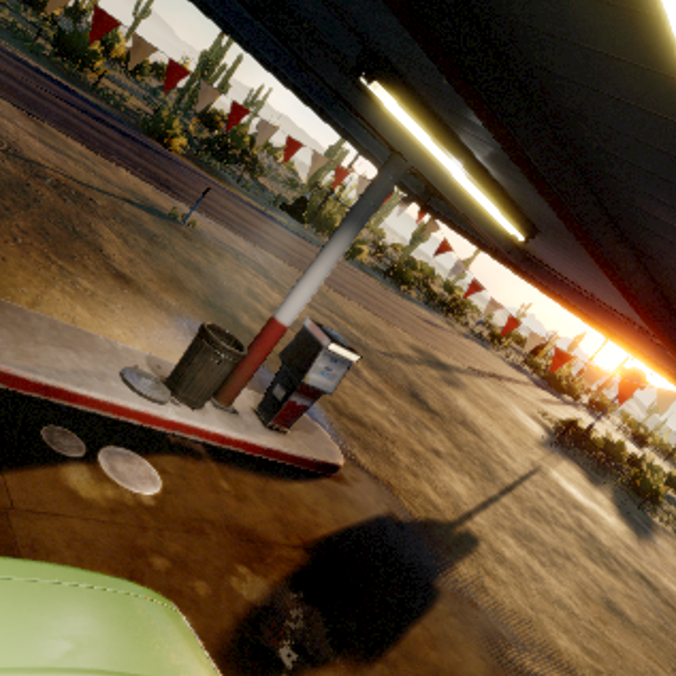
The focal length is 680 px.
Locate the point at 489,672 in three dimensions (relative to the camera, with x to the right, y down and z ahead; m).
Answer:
(1.79, 3.95, 7.85)

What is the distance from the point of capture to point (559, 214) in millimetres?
4780

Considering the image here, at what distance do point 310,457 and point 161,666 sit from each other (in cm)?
619

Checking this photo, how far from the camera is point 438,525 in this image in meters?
11.2

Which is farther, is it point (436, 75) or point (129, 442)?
point (129, 442)

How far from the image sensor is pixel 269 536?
7.23 meters

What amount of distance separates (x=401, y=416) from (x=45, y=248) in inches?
343

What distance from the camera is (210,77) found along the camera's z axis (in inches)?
1989

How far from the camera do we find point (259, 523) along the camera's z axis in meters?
7.32

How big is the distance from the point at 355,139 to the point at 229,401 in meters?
4.56

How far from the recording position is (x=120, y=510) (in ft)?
19.4

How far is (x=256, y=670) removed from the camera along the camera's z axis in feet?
17.3

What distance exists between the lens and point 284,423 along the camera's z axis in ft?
31.2

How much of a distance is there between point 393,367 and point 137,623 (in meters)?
16.1

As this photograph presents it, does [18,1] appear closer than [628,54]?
No

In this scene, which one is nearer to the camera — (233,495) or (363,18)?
(363,18)

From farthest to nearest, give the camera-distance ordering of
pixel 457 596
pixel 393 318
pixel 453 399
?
pixel 393 318, pixel 453 399, pixel 457 596

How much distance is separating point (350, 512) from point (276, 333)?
8.81 feet

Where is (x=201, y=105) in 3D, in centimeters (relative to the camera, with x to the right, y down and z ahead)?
(-176, -300, 902)

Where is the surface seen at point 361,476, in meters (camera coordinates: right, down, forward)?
(0.39, 2.24, 10.84)

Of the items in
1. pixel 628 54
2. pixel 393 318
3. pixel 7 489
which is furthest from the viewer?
pixel 393 318

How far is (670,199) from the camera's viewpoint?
356 centimetres

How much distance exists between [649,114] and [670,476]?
50035mm
